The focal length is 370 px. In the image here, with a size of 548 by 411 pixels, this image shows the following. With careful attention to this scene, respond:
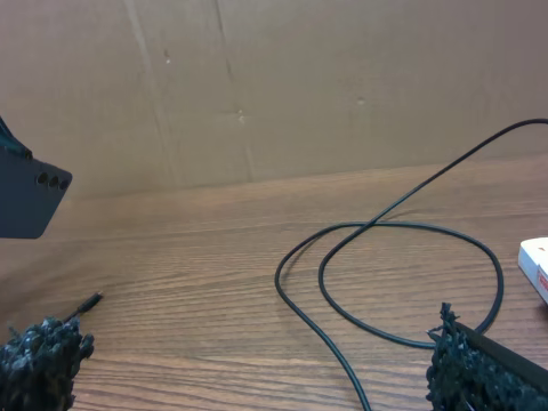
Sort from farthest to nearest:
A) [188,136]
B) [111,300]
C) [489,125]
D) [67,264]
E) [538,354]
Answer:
[188,136]
[489,125]
[67,264]
[111,300]
[538,354]

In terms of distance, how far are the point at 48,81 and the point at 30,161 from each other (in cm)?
41.7

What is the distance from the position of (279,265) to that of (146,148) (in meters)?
0.382

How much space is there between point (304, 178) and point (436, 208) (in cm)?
22.1

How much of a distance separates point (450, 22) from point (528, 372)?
552mm

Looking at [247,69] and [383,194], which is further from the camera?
[247,69]

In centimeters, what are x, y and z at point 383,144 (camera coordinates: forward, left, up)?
(59.3, -17.2, 9.7)

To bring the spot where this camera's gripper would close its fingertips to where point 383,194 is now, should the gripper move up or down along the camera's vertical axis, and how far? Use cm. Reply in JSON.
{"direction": "up", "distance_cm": 5.0}

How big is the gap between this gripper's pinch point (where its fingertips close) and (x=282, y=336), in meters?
0.253

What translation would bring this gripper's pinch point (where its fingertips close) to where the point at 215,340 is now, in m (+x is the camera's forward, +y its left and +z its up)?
(0.246, 0.051, -0.091)

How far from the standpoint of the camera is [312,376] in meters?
0.293

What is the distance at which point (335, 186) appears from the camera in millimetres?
579

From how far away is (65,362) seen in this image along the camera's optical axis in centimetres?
8.6

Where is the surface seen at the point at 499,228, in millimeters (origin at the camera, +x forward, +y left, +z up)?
(417, -249, -26)

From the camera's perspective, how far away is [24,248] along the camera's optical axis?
0.579m

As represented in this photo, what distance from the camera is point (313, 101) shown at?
0.579 metres

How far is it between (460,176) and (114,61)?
0.568m

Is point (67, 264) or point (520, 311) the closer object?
point (520, 311)

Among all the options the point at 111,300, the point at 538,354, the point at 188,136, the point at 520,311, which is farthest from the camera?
the point at 188,136

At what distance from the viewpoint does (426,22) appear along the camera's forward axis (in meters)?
0.509

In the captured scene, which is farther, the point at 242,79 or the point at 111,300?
the point at 242,79

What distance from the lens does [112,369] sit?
0.330 metres

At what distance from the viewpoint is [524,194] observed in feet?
1.548

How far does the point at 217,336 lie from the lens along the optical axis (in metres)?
0.346

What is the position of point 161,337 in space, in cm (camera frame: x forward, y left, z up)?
(35.6, 11.0, -12.8)

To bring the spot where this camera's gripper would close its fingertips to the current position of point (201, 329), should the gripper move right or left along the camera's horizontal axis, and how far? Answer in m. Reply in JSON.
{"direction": "left", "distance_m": 0.067}

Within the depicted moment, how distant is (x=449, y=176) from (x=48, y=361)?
0.562 m
